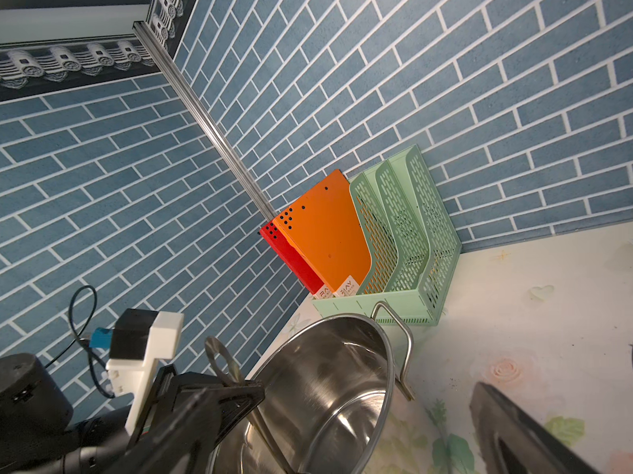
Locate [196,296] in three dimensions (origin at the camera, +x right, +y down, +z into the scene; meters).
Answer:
(-0.357, 0.170, 0.828)

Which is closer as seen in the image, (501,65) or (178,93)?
(501,65)

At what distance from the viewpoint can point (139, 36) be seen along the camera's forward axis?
86.7 cm

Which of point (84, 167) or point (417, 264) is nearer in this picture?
point (417, 264)

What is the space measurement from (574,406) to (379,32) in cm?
64.1

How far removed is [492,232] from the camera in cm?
60.9

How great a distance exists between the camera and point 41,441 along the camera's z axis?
23.6cm

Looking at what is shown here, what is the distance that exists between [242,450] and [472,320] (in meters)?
0.426

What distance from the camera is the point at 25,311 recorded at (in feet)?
2.004

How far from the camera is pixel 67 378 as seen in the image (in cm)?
62.5

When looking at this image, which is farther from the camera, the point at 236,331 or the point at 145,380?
the point at 236,331

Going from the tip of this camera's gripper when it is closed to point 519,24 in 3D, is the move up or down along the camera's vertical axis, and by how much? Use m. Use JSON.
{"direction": "up", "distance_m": 0.372}

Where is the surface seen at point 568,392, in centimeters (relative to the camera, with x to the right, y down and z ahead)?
(31.4, 18.0, 30.1)

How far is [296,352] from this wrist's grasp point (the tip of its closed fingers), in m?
0.386

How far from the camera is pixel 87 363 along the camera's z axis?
2.130ft

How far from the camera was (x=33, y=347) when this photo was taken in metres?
0.604

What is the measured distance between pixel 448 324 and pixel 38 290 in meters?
0.873

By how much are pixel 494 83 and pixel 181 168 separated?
0.850 m

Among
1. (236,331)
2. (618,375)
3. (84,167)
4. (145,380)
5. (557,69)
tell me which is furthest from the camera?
(236,331)

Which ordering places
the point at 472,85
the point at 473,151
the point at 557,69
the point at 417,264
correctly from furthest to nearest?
the point at 417,264 → the point at 473,151 → the point at 472,85 → the point at 557,69

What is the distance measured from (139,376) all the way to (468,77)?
2.107 feet

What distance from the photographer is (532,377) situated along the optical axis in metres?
0.337

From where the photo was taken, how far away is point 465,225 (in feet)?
2.102

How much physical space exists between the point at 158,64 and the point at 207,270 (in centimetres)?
62.4

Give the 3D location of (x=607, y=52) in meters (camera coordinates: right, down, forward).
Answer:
(0.431, -0.255, 0.367)

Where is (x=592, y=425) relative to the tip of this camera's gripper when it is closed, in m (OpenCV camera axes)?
(0.299, 0.142, 0.172)

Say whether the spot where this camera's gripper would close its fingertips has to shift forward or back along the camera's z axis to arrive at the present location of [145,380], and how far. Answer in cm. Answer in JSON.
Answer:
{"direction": "forward", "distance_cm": 15.4}
